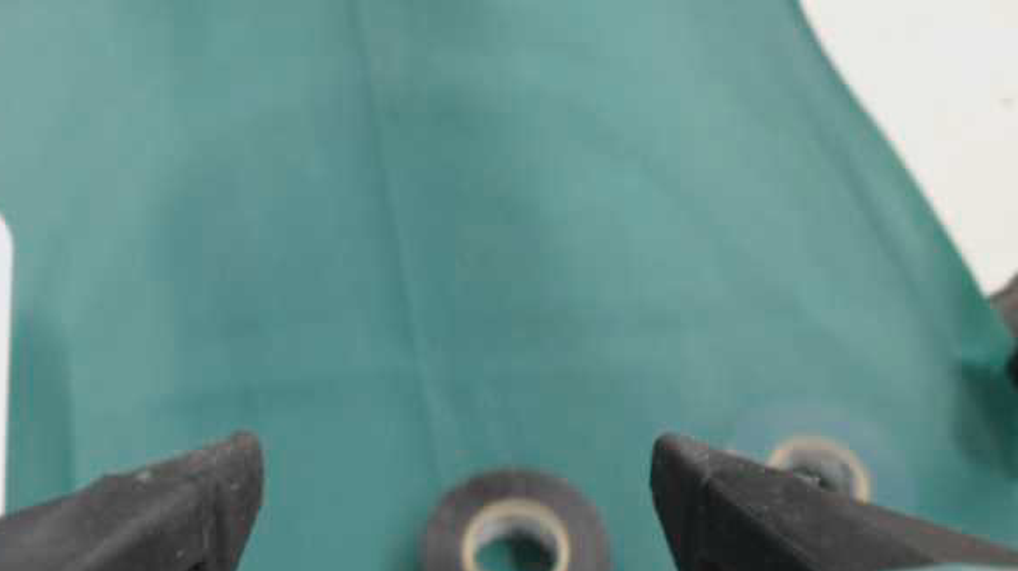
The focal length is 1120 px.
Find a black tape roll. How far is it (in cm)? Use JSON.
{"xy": [500, 505], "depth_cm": 40.8}
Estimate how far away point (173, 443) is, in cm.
44.1
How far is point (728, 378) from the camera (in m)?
0.46
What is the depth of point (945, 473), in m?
0.44
